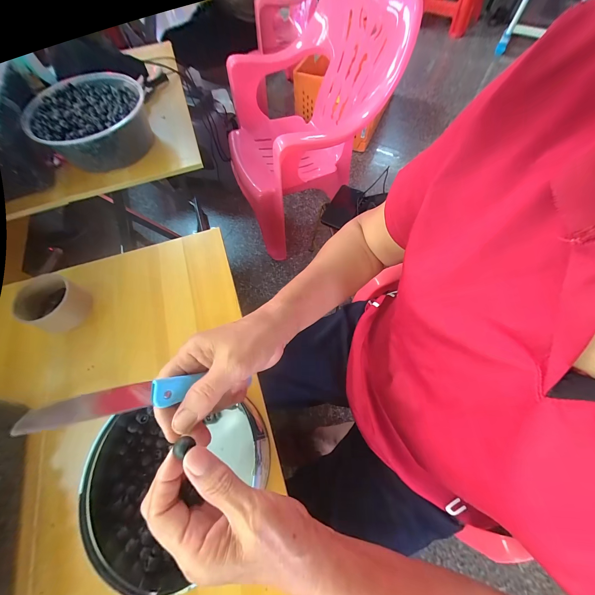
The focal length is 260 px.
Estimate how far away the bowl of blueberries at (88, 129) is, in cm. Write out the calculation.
Endpoints: (21, 124), (150, 124)
Actual span ≈ 29.3 cm
Span in the image = 150 − 21 = 129 px
Depth = focal length × actual span ÷ span in the image = 260 × 29.3 ÷ 129 = 59.1 cm
